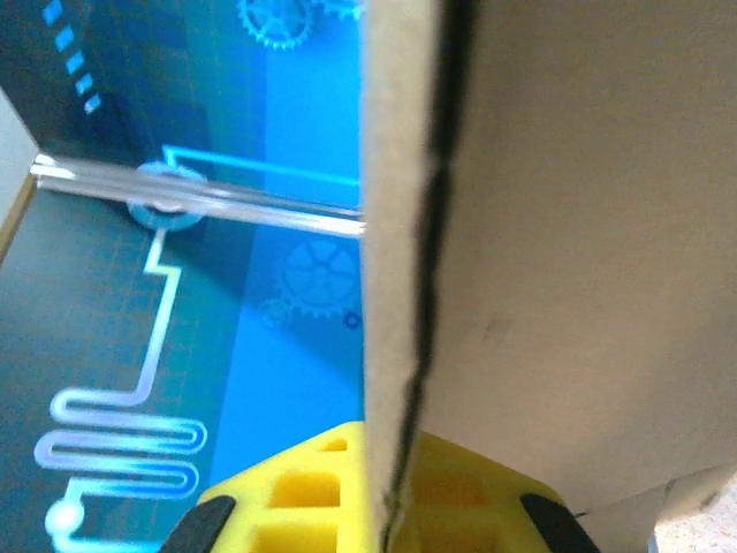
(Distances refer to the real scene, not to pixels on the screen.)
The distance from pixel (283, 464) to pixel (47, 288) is 715 mm.
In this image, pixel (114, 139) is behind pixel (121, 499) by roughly 106 mm.
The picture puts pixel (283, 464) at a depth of 73 mm.
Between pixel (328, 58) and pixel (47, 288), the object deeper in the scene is pixel (47, 288).
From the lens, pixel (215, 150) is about 665 mm away.
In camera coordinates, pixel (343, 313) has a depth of 720 mm.
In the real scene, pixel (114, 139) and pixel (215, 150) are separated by 149 mm, point to point.
